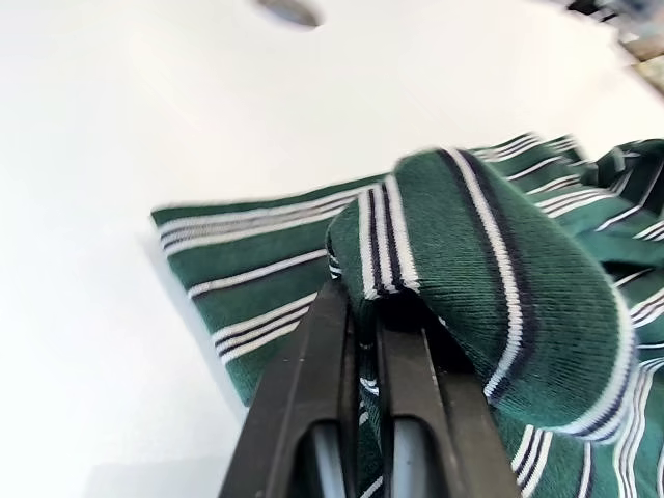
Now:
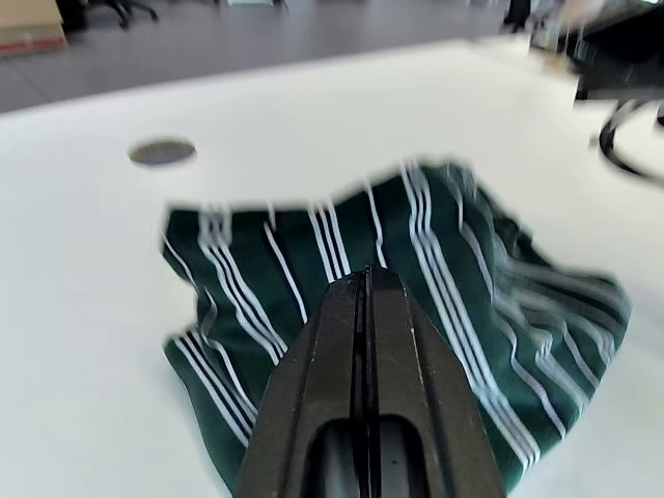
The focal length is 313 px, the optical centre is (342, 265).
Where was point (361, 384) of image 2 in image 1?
on the gripper
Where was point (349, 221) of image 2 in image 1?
moved
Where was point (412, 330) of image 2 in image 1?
on the gripper
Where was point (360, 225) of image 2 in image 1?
moved
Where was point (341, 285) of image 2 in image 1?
on the gripper
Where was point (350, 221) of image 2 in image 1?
moved
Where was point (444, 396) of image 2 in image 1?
on the gripper
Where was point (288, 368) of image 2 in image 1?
on the gripper
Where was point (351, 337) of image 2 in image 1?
on the gripper
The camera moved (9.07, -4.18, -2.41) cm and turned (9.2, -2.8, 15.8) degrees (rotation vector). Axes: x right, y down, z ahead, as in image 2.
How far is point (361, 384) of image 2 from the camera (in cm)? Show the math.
Same point in image 1: it moves with the camera, so can't triangulate
Depth by eye: about 6.0 cm
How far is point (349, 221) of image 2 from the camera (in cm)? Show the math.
Same point in image 1: it moved, so can't triangulate
Depth by eye: about 12.5 cm
